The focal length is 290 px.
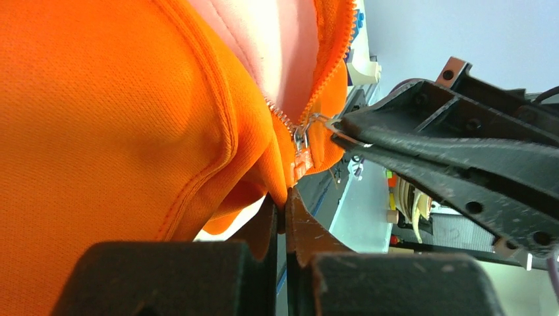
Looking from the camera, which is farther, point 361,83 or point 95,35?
point 361,83

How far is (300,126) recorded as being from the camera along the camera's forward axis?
15.2 centimetres

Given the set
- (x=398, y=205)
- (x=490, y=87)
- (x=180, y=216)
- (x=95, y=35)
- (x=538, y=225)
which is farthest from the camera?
(x=398, y=205)

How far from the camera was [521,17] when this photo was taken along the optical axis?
58.0cm

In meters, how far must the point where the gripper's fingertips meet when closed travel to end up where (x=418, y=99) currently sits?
0.097

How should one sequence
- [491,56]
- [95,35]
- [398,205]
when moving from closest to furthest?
[95,35] → [491,56] → [398,205]

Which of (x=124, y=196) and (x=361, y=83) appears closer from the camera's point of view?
(x=124, y=196)

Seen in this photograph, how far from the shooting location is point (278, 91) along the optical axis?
143 millimetres

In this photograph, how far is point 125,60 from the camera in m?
0.084

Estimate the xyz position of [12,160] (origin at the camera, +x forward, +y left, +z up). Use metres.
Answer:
(0.083, 0.080, -0.001)

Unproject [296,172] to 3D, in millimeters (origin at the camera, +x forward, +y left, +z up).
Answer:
(151, -6, -8)

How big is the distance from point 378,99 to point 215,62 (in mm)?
706

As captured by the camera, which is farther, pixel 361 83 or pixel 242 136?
pixel 361 83

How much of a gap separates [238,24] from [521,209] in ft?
0.515

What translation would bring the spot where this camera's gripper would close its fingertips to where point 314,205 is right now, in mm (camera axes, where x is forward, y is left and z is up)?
(217, -39, -41)

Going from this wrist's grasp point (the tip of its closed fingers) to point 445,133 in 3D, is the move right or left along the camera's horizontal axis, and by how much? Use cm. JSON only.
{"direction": "right", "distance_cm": 8.1}

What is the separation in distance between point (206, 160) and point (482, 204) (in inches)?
5.17

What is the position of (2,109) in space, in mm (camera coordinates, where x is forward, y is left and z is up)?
(76, 76, 13)

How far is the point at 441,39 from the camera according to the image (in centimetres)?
65.6

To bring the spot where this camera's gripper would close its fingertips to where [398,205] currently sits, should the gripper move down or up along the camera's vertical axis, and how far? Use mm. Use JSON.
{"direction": "down", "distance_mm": 137}

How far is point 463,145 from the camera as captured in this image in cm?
12.3

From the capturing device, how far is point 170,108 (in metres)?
0.091

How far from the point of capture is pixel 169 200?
0.353 feet

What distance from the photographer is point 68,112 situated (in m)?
0.082

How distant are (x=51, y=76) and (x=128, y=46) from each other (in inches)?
0.86

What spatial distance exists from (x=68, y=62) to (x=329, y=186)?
0.358 metres
